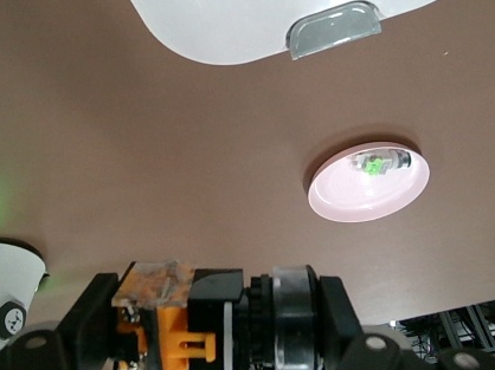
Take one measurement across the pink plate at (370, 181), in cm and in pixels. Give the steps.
True size ≈ 18.0 cm
Edges: (312, 182), (426, 182)
Size in pixels = 426 − 312 = 114 px
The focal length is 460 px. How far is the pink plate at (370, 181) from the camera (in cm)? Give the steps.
Depth = focal length × true size / size in pixels = 460 × 18.0 / 114 = 72.6 cm
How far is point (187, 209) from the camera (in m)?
0.72
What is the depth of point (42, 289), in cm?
85.6
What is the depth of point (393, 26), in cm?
50.7
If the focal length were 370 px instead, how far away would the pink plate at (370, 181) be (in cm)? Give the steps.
Depth = focal length × true size / size in pixels = 370 × 18.0 / 114 = 58.4 cm
